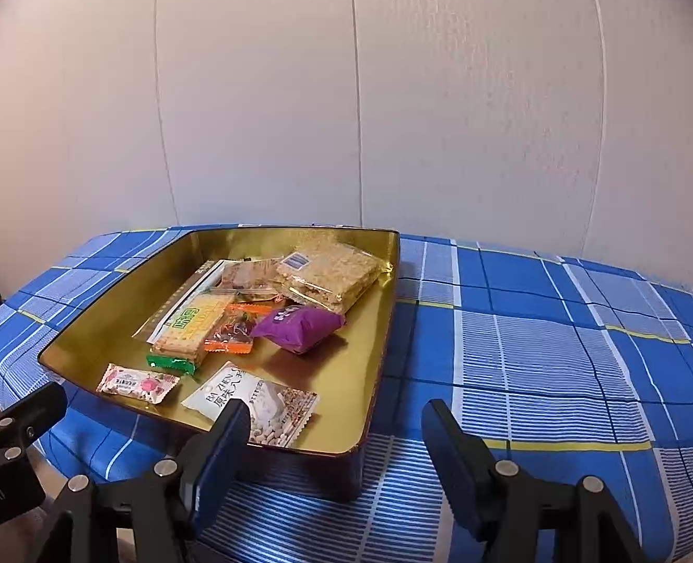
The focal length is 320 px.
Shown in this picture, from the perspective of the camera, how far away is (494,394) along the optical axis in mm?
206

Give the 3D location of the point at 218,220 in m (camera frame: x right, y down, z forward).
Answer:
(-0.250, -0.124, 0.592)

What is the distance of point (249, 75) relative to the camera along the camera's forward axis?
44.9 centimetres

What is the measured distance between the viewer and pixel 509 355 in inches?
9.53

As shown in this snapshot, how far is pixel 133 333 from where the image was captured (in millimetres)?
283

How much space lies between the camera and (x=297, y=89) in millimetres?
449

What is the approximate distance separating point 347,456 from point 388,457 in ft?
0.206

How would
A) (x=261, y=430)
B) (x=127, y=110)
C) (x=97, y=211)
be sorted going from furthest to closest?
(x=97, y=211) > (x=127, y=110) > (x=261, y=430)

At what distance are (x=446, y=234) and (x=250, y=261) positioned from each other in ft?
1.028

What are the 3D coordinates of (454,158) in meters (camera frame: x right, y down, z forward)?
(0.165, -0.191, 0.448)

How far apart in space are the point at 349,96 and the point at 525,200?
1.044ft

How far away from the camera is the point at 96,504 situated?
0.046 metres

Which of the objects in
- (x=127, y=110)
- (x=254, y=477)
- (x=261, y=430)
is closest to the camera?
(x=254, y=477)

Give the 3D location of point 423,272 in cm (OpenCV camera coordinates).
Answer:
(9.2, -1.2, 37.6)

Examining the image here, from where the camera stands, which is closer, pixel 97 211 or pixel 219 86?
pixel 219 86

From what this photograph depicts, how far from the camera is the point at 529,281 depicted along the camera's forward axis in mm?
357

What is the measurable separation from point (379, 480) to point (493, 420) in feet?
0.292

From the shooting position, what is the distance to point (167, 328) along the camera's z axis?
259mm

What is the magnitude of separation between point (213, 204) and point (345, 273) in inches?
15.94

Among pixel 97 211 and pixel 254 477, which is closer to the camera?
pixel 254 477

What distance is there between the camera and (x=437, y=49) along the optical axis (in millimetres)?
372

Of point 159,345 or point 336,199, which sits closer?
point 159,345

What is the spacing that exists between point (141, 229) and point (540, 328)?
0.789 m
